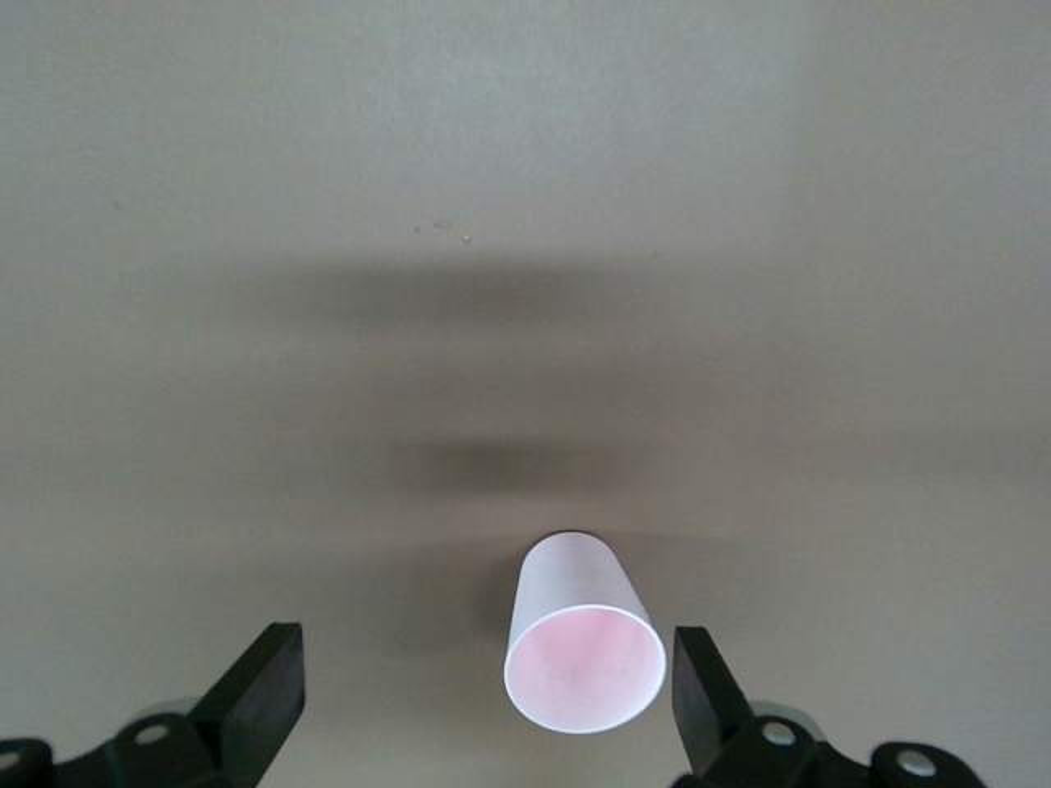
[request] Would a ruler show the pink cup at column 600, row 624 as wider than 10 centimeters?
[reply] no
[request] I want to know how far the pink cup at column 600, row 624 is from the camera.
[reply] 36.5 centimeters
